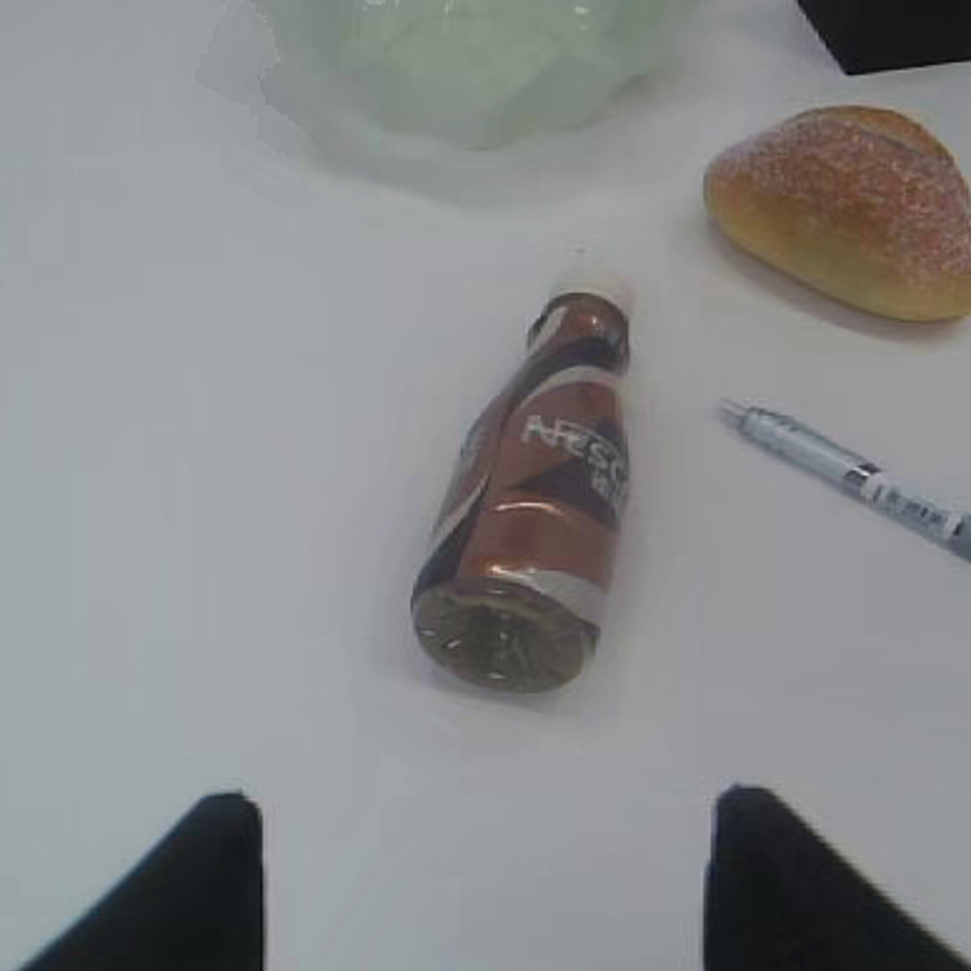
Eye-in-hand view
nearer jaws the blue-and-white pen at 779,434 vs the bottle at 506,601: The bottle
